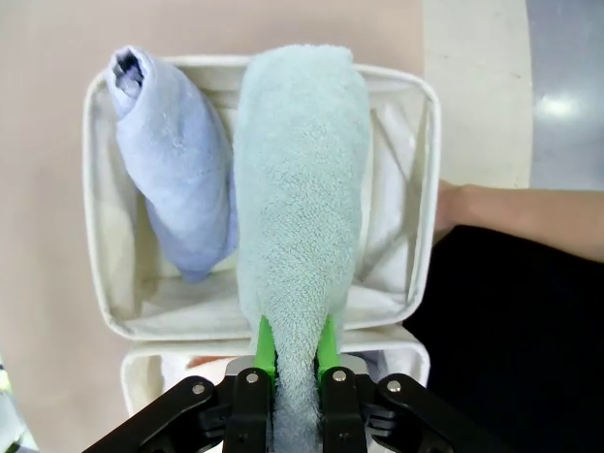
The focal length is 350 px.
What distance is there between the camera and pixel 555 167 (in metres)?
1.462

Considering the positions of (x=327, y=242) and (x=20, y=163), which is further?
(x=20, y=163)

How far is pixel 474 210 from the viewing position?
0.403m

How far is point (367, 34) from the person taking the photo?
14.28 inches

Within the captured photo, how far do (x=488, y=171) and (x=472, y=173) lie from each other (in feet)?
0.289

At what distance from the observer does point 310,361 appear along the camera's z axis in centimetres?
11.7

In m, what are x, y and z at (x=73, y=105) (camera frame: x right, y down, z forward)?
(-0.261, -0.140, 0.328)

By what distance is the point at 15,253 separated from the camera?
1.132 ft

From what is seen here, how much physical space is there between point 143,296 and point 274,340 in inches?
9.34

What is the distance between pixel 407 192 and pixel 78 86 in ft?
1.268

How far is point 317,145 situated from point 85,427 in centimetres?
54.1

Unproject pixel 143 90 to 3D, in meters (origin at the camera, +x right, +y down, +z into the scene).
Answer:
(-0.082, -0.071, 0.162)

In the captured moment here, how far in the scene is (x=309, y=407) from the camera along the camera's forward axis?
0.348 feet

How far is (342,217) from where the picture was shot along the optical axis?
0.146 m

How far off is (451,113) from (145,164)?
1.361 meters

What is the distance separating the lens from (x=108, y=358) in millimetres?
389

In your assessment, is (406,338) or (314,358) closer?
(314,358)

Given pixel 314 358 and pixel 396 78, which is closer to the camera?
pixel 314 358

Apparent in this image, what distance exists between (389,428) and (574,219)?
33.5 cm

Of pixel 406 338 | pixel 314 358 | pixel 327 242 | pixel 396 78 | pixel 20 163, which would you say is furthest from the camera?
pixel 20 163

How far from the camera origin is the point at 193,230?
298 millimetres

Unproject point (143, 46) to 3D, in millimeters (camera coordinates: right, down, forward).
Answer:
(-176, -201, 329)

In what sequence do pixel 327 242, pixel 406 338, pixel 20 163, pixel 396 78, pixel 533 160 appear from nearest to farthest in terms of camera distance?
pixel 327 242
pixel 396 78
pixel 406 338
pixel 20 163
pixel 533 160
